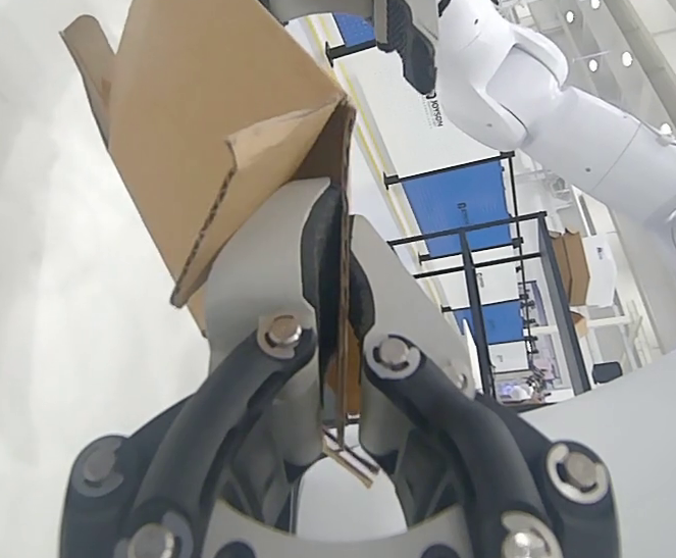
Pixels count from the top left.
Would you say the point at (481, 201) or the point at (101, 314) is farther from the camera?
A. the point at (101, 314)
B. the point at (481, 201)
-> B.
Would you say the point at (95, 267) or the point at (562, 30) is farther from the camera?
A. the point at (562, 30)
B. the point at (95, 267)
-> A.
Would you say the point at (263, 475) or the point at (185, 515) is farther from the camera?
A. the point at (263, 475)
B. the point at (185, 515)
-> A.
